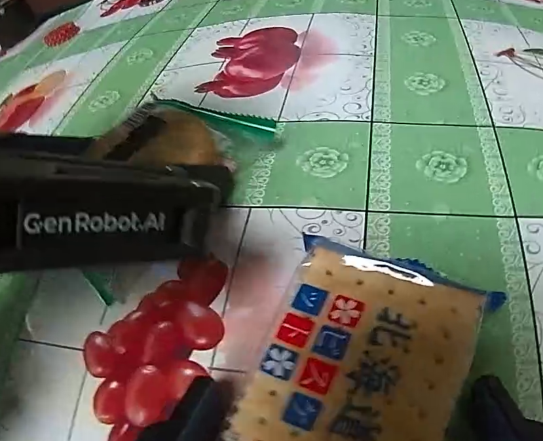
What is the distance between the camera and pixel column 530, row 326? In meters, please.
about 0.114 meters
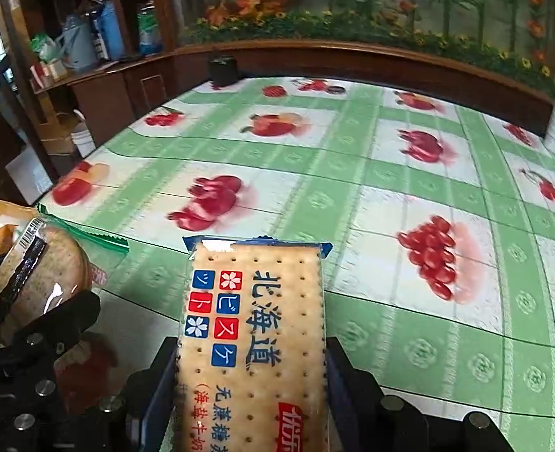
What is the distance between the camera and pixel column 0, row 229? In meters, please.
about 0.214 meters
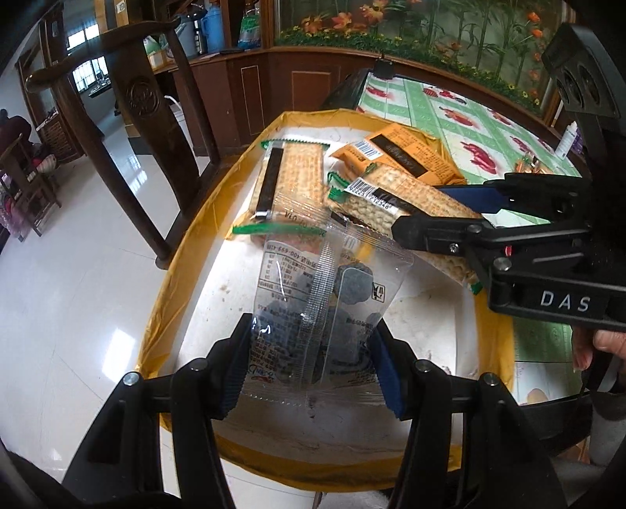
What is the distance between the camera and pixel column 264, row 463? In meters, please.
about 0.075 meters
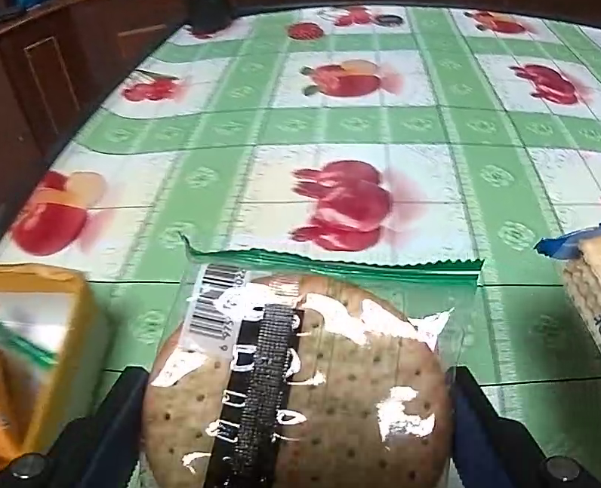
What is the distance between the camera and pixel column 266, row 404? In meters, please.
about 0.100 meters
